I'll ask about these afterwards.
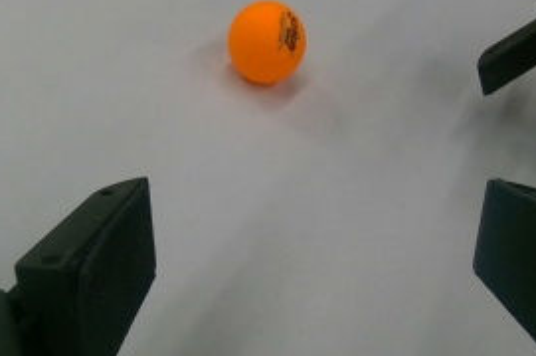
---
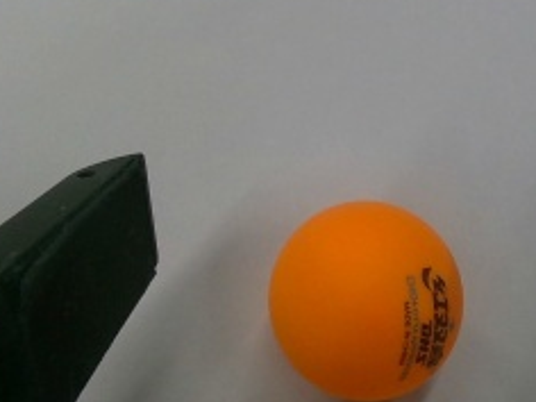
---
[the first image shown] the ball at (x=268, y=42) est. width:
1.5 inches.
